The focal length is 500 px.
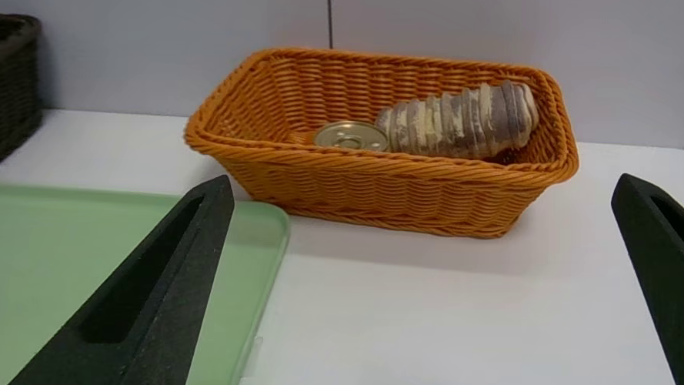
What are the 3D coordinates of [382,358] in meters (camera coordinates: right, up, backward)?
(0.027, -0.109, -0.323)

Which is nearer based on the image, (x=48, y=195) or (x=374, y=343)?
(x=374, y=343)

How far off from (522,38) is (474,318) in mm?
287

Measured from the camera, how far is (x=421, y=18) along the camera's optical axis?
0.48m

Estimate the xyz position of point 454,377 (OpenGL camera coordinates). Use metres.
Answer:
(0.072, -0.118, -0.309)

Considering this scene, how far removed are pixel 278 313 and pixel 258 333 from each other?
0.075 ft

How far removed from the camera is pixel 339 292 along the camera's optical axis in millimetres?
375

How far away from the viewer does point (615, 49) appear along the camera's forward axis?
0.48 m

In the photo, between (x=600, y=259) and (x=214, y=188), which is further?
(x=600, y=259)

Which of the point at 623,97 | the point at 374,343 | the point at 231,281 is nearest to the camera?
the point at 374,343

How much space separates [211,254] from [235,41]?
0.46 metres

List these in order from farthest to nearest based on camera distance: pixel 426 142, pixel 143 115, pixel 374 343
pixel 143 115
pixel 426 142
pixel 374 343

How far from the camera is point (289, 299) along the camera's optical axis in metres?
0.37

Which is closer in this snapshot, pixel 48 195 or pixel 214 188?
pixel 214 188

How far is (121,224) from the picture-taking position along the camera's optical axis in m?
0.44

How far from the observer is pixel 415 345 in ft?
1.09

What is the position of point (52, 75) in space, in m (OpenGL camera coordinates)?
(-0.325, 0.132, -0.592)

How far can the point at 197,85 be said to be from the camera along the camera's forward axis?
56.8 centimetres

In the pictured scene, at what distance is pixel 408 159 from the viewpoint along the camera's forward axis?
1.160 feet

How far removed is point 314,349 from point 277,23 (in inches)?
12.98

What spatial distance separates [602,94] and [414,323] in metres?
0.33

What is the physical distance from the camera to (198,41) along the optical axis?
0.54 m

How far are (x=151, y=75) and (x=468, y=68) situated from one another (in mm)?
343
